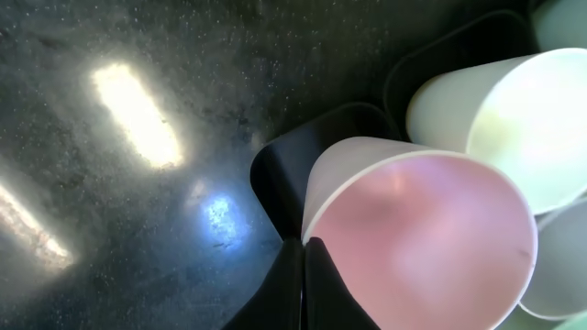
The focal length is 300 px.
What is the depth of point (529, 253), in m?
0.107
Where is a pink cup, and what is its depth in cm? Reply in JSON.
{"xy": [415, 262], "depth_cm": 13.6}
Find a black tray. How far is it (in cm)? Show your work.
Location: (284, 160)
Edges: (265, 209), (370, 104)
Size in the image = √((370 - 265)² + (209 - 104)²) = 148 px
Actual size ≈ 10.8 cm
Distance = focal length × actual size / size in the image = 300 × 10.8 / 148 = 21.9 cm
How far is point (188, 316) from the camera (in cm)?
23.5
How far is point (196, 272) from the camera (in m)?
0.227
